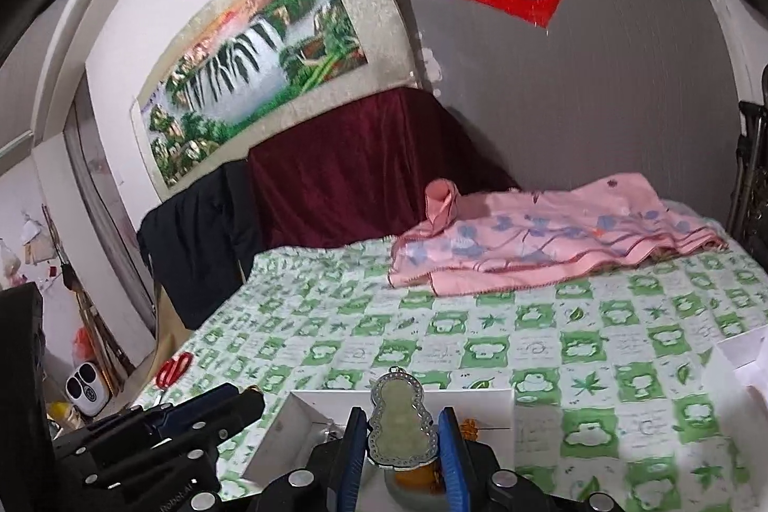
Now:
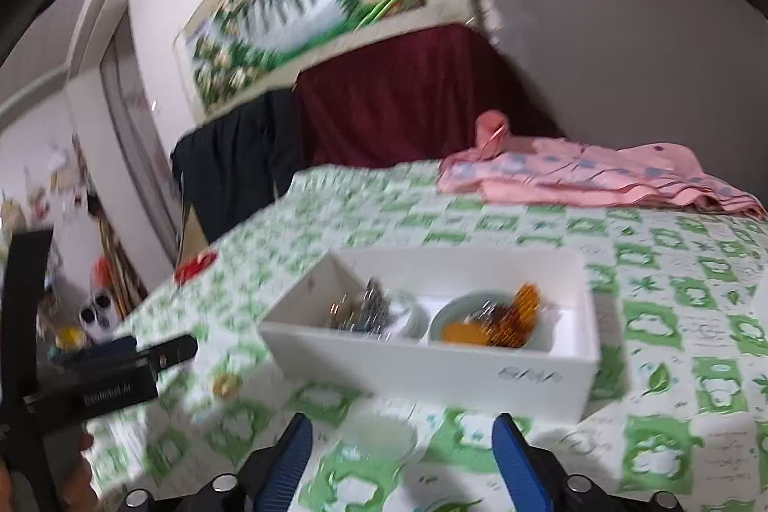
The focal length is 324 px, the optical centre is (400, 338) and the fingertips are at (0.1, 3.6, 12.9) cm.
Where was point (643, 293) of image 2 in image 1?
[586, 396]
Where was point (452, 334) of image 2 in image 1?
[404, 478]
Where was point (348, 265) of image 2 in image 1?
[309, 404]
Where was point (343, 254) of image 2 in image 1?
[304, 393]
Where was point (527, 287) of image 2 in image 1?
[467, 422]
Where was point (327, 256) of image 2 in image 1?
[290, 395]
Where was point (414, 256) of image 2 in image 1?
[367, 396]
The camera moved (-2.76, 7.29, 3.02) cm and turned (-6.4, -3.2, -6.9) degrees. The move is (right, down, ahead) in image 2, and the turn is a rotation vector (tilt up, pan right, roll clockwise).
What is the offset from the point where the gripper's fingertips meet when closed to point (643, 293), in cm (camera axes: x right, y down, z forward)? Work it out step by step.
Match in image 1: (586, 396)
Lens distortion: too large to triangulate
Depth ≈ 18.9 cm
Right of the camera ≈ 18.0 cm
Down from the camera ≈ -3.4 cm
From the fingertips = (right, down, depth) - fingertips = (18.0, -3.4, 18.9) - (0.1, 3.6, 12.9) = (17.9, -7.0, 6.0) cm
Between the fingers? no
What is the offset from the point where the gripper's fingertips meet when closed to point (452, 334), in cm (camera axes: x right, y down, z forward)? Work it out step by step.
Match in image 1: (404, 478)
Lens distortion: too large to triangulate
Depth ≈ 19.2 cm
Right of the camera = (x - centre x) * depth / focal length = (452 - 400) * 19.2 / 324 = 3.1 cm
Down from the camera = (y - centre y) * depth / focal length = (334 - 338) * 19.2 / 324 = -0.2 cm
From the fingertips = (right, down, depth) - fingertips = (3.1, -0.2, 19.2) - (0.1, 3.6, 12.9) = (3.0, -3.8, 6.3) cm
Between the fingers? no
